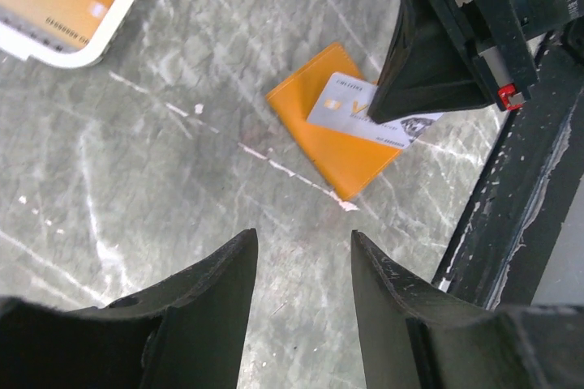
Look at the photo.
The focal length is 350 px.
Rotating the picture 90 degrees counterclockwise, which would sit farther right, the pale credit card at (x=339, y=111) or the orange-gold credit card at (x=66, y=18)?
The pale credit card.

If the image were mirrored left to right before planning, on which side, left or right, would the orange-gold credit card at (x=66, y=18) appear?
Right.

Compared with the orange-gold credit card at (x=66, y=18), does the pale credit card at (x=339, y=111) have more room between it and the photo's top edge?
Yes.

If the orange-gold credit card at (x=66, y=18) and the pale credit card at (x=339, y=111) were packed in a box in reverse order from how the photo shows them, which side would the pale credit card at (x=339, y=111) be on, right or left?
Left.

